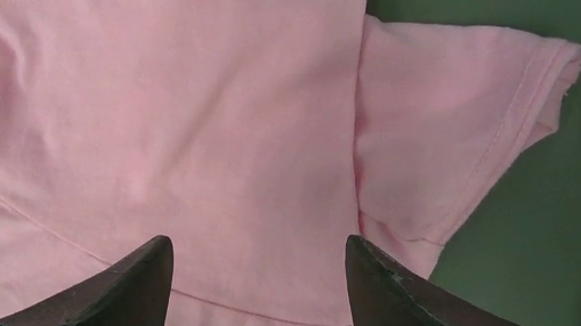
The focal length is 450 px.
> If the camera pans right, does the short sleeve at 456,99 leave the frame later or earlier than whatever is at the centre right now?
later
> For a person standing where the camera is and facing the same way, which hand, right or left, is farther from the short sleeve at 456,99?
left
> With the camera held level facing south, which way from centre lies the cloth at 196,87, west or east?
east
